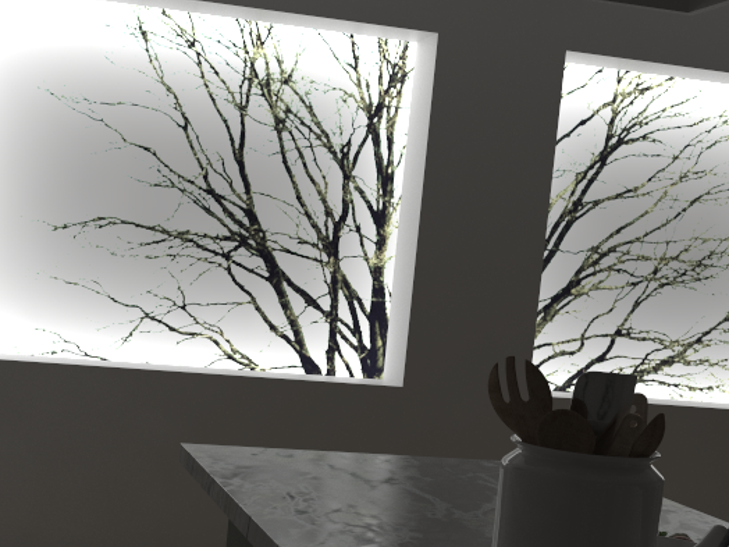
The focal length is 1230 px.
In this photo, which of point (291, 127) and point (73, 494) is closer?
point (73, 494)

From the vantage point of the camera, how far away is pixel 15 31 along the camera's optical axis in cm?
441

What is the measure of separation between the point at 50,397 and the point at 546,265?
209 centimetres

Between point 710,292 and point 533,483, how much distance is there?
4189 millimetres

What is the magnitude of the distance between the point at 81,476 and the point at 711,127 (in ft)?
9.64

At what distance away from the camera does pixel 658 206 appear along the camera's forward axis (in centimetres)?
521

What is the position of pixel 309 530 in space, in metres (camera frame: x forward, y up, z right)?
(1.74, -0.37, -0.08)

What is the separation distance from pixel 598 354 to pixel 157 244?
1.87 metres

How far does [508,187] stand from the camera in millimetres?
4566

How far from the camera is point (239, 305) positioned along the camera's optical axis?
469 cm

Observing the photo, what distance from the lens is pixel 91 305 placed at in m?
4.52

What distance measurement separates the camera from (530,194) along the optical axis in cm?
459

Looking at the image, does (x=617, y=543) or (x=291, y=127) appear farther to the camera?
(x=291, y=127)

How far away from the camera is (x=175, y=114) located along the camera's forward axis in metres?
4.60

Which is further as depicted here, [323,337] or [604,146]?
[604,146]

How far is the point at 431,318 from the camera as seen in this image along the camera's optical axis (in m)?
4.49

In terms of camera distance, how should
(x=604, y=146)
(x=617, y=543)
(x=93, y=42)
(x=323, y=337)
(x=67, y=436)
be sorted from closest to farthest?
(x=617, y=543), (x=67, y=436), (x=93, y=42), (x=323, y=337), (x=604, y=146)

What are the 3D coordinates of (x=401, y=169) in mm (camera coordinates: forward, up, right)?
(4872, 403, 139)

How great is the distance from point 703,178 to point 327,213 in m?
1.61

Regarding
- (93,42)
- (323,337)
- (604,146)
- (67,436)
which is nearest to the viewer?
(67,436)

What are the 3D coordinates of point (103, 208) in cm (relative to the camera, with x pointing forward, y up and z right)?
(453, 24, -96)

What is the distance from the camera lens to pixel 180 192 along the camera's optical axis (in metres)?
4.61

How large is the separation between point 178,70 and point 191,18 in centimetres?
19
